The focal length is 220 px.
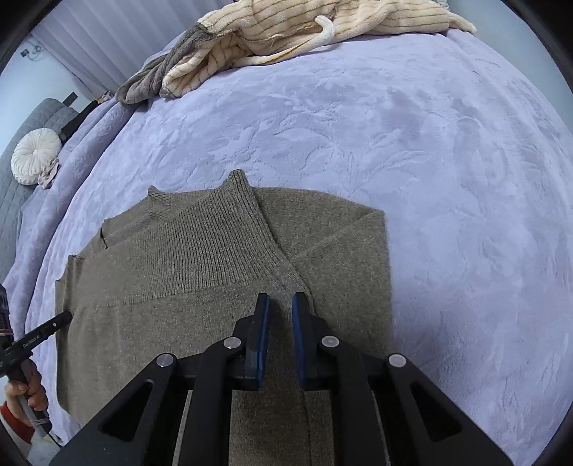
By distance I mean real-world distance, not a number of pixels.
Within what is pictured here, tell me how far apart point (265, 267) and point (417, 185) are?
0.12 metres

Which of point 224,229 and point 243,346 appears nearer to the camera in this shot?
point 243,346

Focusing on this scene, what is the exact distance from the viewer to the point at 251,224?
145 millimetres

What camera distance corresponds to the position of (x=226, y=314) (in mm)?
140

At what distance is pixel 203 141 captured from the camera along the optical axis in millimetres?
200

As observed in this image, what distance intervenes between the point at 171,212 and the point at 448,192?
0.729ft

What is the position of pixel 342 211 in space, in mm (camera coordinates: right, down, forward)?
(38, -20, 131)

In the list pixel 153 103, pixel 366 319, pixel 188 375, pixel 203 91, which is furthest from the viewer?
pixel 153 103

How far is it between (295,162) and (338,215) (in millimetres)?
59

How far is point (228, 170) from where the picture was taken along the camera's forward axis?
17.8cm

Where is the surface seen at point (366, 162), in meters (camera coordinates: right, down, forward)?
(0.062, -0.059, 0.142)

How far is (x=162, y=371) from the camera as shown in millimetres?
60

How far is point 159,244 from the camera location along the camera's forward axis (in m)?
0.18

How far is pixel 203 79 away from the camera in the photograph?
0.28 m

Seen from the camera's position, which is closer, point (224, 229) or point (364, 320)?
point (364, 320)

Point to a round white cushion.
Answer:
(36, 155)

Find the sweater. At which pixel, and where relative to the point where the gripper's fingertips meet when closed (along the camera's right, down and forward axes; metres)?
(201, 272), offset (-0.060, -0.016, 0.024)

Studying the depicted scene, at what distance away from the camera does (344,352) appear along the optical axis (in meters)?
0.07

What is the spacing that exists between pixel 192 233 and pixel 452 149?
0.22 metres
